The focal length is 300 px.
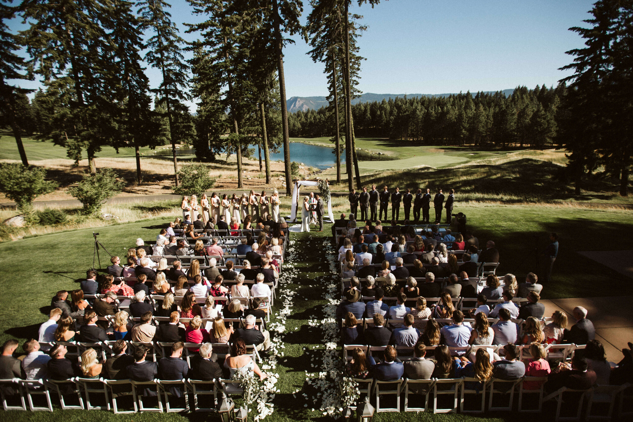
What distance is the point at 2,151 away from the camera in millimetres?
46625

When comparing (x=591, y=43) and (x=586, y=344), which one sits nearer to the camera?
(x=586, y=344)

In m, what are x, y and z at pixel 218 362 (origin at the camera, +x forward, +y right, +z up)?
(5.80, -1.91, -2.95)

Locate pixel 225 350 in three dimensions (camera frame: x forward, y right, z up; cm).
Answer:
(584, -179, -276)

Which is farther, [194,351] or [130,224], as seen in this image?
[130,224]

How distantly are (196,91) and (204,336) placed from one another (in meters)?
31.4

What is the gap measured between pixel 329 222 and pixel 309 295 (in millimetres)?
7368

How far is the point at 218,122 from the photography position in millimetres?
29234

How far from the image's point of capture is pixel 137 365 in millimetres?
5152

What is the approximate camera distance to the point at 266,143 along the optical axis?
30.4 m

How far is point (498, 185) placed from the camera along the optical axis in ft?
104

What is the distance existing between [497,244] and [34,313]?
15.8 metres

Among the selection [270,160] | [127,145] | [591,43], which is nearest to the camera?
[591,43]

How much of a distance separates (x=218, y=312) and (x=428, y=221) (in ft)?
38.7

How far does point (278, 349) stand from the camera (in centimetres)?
675

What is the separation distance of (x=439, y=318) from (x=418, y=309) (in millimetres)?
441

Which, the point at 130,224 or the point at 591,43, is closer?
the point at 130,224

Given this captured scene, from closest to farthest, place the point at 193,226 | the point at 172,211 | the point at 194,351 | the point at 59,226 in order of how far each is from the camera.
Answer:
the point at 194,351 < the point at 193,226 < the point at 59,226 < the point at 172,211

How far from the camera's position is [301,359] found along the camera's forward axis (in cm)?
645

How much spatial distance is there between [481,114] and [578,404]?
86.4 meters

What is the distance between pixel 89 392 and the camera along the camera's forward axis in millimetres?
5781

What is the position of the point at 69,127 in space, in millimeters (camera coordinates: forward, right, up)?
(27750, -23112, 7847)

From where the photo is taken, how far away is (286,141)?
856 inches
